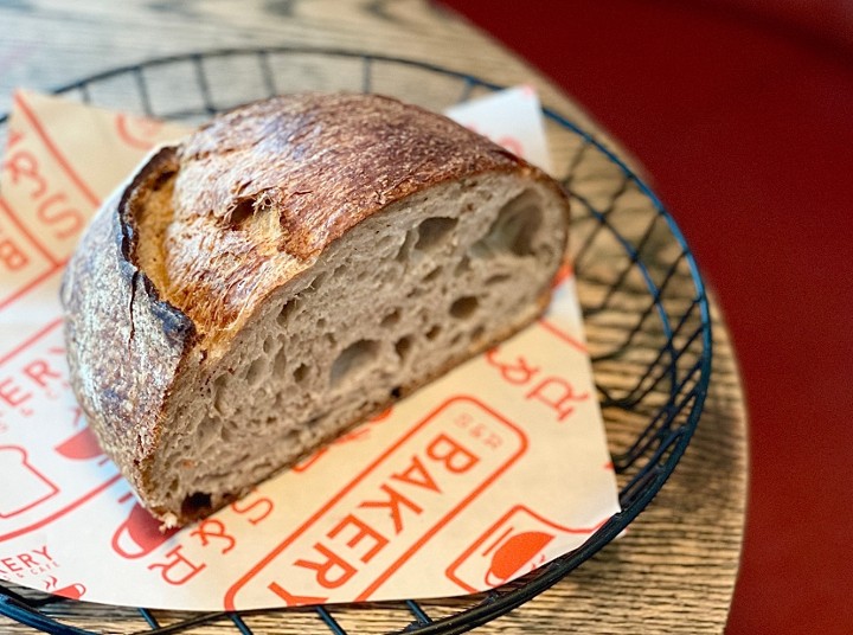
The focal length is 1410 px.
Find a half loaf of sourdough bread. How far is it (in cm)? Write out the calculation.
Location: (296, 286)
Edges: (79, 399), (527, 165)
Apparent span = √((527 − 79)² + (399 − 165)²) = 505 px
True span ≈ 18.0 cm
Distance from the camera = focal length × true span ÷ apparent span = 1410 × 18.0 ÷ 505 = 50.3 cm
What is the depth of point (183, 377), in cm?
46.7
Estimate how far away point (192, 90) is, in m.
0.66
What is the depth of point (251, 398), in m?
0.50
